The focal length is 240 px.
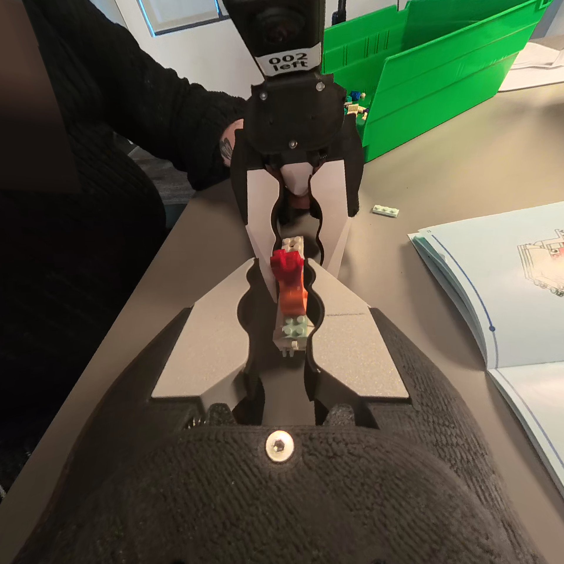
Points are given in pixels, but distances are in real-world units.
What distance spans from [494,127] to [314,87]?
0.301 m

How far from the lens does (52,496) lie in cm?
11.9

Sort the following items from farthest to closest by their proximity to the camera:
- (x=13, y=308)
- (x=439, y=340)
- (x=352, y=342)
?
(x=13, y=308), (x=439, y=340), (x=352, y=342)

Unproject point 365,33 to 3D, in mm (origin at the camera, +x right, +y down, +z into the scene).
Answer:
(137, -408, 388)

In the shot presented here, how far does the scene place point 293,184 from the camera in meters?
0.199

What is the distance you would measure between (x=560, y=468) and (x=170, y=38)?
11.359 ft

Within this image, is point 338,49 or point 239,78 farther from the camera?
point 239,78

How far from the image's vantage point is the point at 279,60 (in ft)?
0.473

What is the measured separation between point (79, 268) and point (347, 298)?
0.268m

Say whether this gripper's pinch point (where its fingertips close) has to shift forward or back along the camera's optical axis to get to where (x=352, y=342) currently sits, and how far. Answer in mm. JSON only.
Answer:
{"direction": "back", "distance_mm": 74}

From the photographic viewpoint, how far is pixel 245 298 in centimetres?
10.1

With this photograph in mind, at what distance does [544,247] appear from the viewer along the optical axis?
162 millimetres

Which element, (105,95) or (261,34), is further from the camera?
(105,95)

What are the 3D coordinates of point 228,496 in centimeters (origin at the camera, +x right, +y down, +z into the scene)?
(-1.0, 3.9, 4.3)

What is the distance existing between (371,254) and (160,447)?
20.4 centimetres

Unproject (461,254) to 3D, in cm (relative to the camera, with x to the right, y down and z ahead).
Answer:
(13.2, -2.0, 17.4)

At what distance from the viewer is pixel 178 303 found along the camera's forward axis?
216 millimetres

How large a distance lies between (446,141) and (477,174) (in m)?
0.082

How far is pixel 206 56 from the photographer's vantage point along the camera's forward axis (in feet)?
7.605

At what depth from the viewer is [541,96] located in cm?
34.0

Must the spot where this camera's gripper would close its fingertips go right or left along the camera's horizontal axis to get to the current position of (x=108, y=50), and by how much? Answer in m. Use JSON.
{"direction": "left", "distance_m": 0.195}

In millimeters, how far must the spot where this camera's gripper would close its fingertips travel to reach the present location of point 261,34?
115

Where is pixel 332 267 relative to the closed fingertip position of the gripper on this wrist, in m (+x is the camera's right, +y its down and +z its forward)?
(0.037, 0.003, 0.019)

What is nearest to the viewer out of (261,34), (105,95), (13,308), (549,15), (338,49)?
(261,34)

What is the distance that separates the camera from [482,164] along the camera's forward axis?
0.268 meters

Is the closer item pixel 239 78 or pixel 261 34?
pixel 261 34

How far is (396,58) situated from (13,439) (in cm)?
52.4
